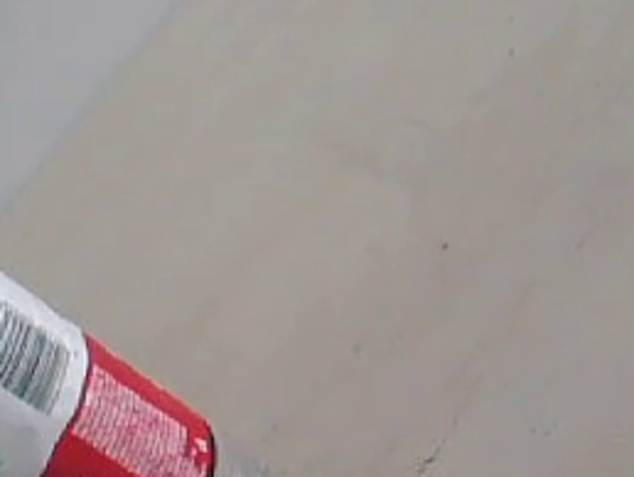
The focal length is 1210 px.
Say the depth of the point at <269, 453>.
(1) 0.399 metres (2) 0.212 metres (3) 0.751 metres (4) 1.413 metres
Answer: 1
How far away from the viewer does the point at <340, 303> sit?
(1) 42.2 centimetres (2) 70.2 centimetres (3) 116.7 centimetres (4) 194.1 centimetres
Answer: 1
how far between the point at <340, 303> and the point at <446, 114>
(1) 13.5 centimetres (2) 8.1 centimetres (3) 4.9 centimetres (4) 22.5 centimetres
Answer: 2
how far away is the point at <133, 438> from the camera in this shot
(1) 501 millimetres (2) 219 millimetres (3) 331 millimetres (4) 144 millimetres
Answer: 3
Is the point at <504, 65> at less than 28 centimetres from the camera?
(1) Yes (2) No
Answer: 2
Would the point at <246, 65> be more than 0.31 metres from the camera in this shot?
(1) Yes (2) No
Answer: 1
